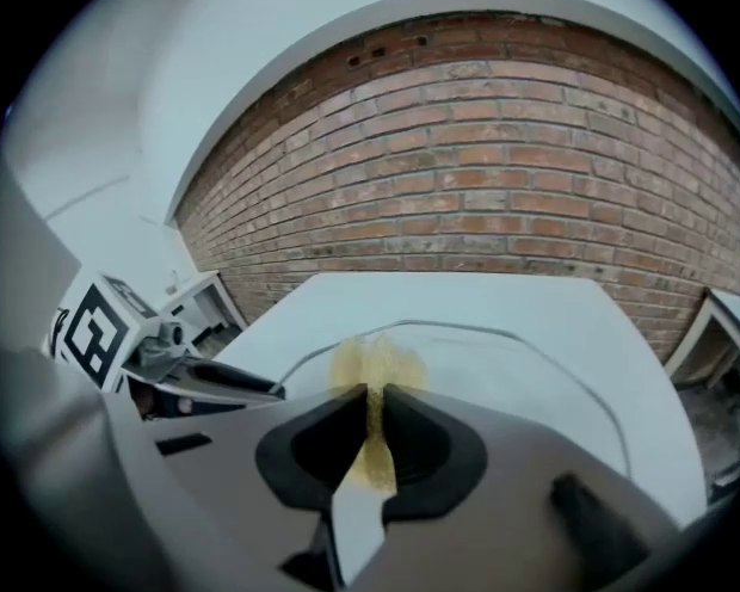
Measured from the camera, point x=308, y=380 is 9.7 inches away.
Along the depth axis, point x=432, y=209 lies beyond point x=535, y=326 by 9.2 inches.
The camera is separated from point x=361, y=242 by 24.1 inches.
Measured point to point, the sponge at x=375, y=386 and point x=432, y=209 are 19.4 inches apart.
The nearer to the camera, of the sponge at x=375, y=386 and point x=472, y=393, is the sponge at x=375, y=386.
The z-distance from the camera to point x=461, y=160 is 14.2 inches.
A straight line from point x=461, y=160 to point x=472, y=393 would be 19.8 inches long.
